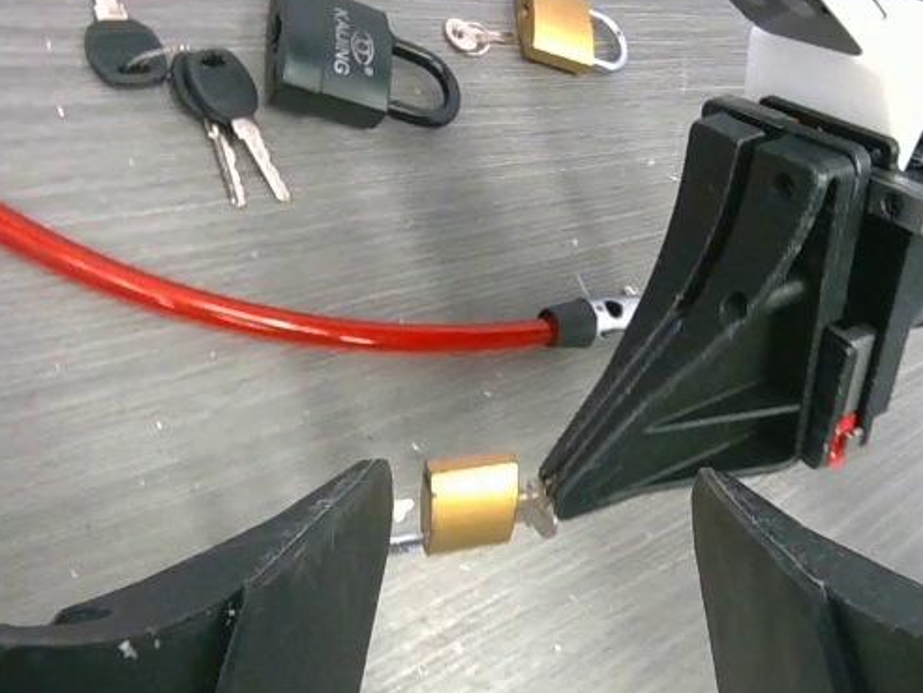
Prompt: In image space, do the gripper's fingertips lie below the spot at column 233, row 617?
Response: No.

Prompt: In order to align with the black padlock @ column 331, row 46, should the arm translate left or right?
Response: Should be left.

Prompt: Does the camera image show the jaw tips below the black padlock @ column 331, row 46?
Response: Yes.

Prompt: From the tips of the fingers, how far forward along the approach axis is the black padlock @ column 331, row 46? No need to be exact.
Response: 9 in forward.

